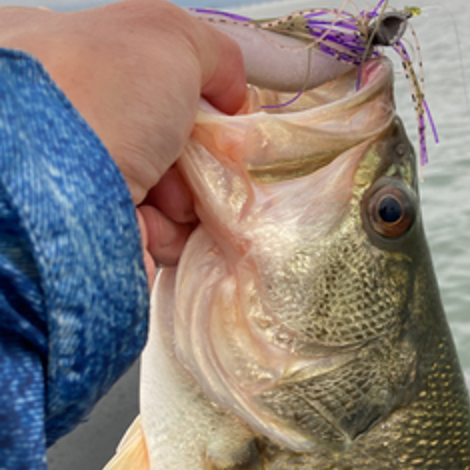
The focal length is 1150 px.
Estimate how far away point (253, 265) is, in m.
0.435
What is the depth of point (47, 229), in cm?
29.7
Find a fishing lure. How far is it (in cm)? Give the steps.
Location: (351, 43)
Opposite edges: (191, 9), (423, 73)
Span in pixels = √((423 − 191)² + (73 − 9)²) = 241 px
True span ≈ 9.0 cm
Depth = focal length × true span / span in pixels = 1150 × 9.0 / 241 = 42.9 cm
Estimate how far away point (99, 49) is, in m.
0.348
